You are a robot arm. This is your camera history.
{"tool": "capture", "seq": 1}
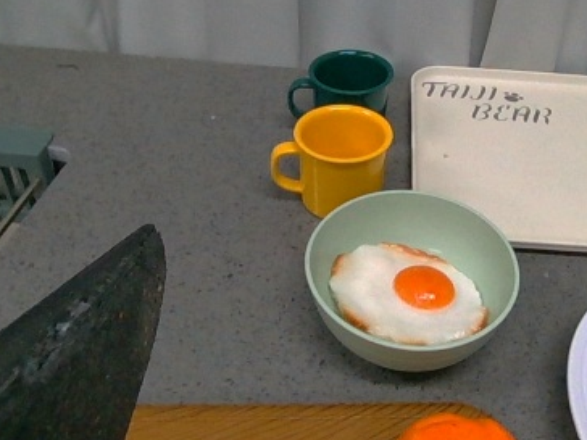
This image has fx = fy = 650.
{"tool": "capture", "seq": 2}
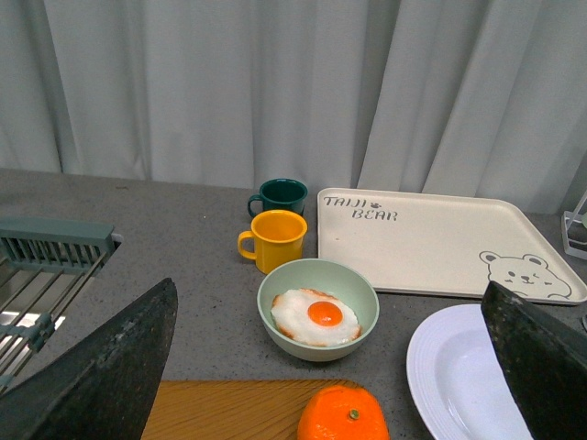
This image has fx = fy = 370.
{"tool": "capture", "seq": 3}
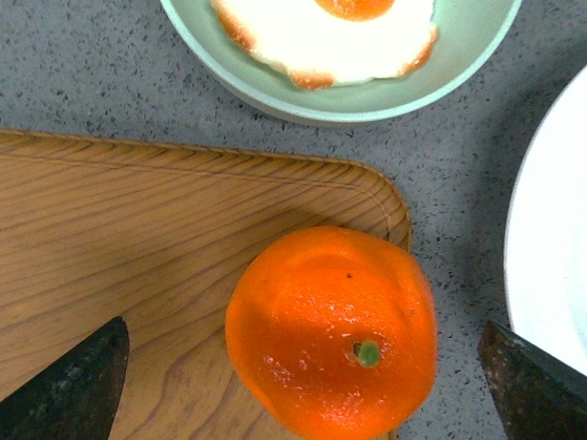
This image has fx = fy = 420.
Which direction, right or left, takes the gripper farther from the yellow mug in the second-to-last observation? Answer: Right
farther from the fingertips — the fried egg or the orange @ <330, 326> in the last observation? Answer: The fried egg
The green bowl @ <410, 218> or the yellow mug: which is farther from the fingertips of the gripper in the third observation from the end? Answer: The yellow mug
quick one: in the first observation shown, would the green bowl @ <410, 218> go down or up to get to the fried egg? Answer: Down
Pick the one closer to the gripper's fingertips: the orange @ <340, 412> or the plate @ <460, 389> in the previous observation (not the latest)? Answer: The orange
